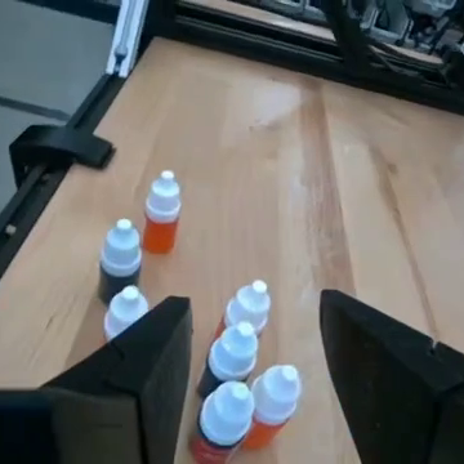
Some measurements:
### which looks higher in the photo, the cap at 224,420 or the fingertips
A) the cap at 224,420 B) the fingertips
B

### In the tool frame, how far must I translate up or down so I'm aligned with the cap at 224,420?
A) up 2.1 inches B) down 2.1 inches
B

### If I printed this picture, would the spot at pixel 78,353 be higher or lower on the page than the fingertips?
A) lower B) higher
A

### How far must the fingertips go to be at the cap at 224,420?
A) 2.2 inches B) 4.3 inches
A

